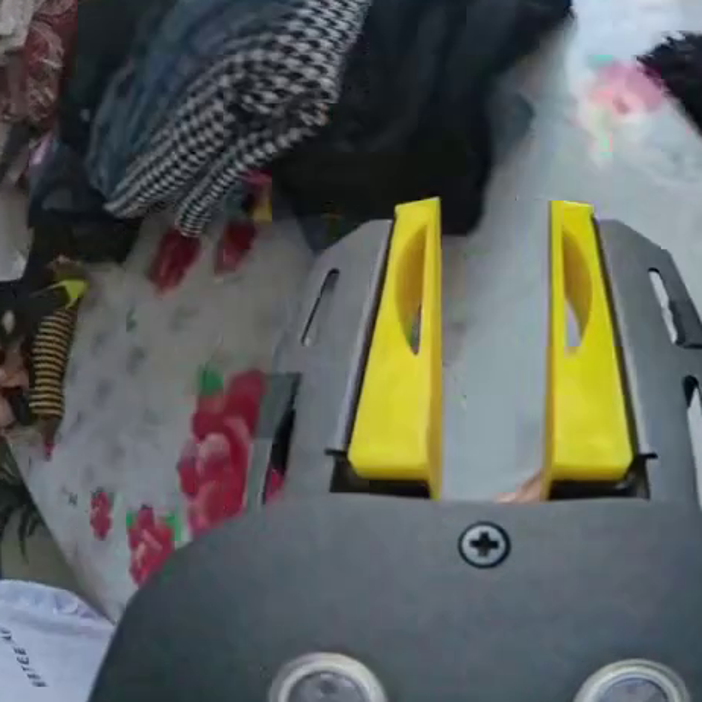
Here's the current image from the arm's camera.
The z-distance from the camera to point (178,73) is 22.4 centimetres.
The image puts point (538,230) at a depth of 28.4 centimetres.
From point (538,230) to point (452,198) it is 7.6 centimetres.
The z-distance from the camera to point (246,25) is 18.0 centimetres.
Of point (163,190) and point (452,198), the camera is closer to point (452,198).
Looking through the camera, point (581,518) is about 5.0 centimetres away.
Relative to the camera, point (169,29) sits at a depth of 20.4 centimetres.
